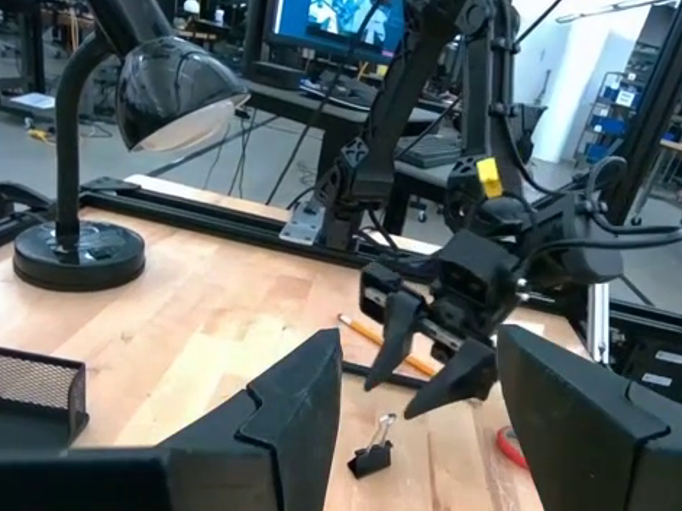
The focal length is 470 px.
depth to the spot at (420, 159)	1.12 m
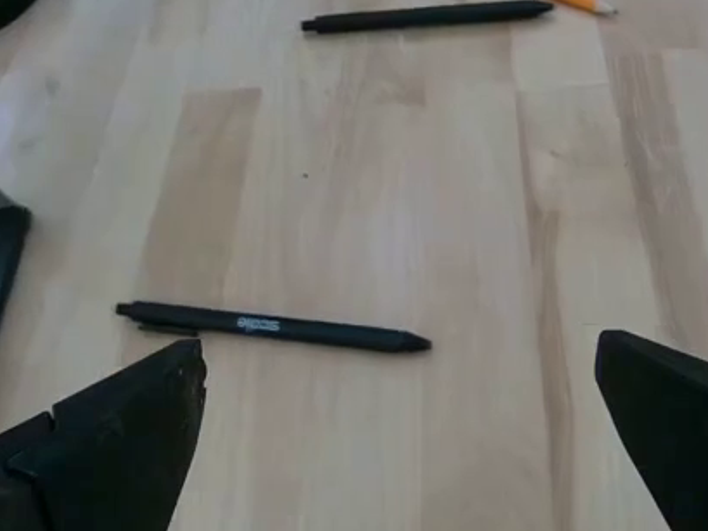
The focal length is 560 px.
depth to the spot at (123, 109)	0.33 m
